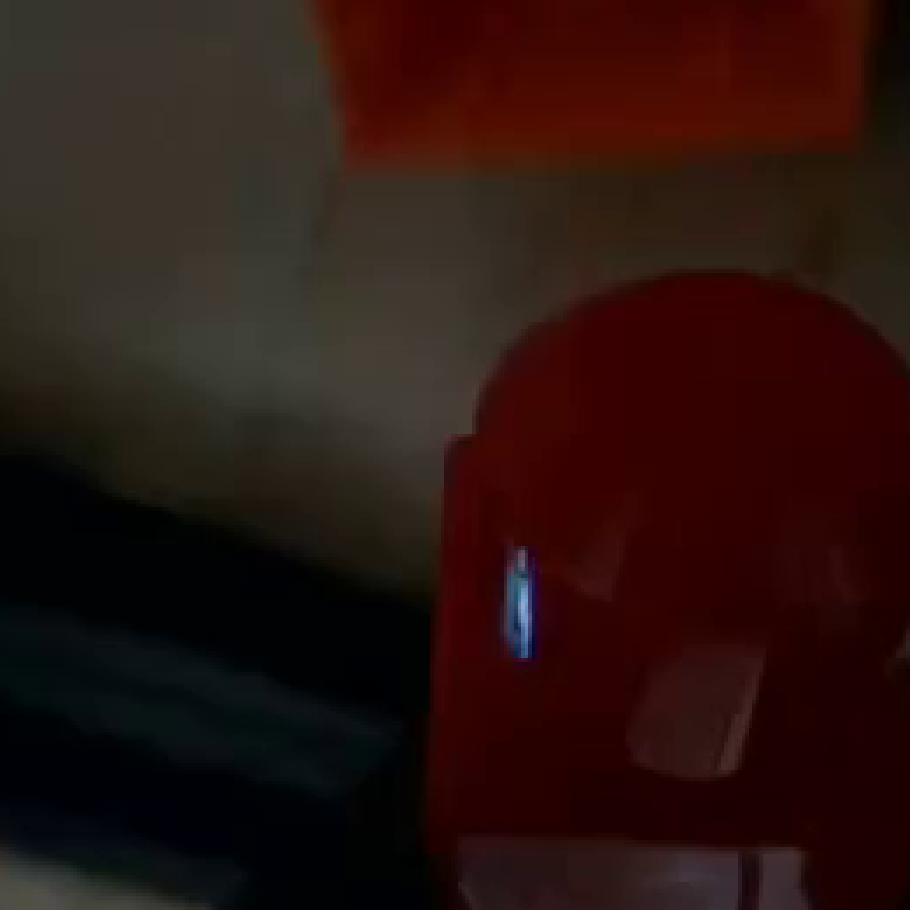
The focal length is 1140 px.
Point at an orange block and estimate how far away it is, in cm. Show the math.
Position in the image: (526, 40)
Endpoints: (327, 47), (866, 47)
Apparent size = 866 - 327 = 539 px
Real size ≈ 3.4 cm
Distance from the camera = focal length · real size / apparent size = 1140 · 3.4 / 539 = 7.2 cm
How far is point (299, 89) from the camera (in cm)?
9.7
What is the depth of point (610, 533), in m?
0.064
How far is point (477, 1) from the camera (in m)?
0.072
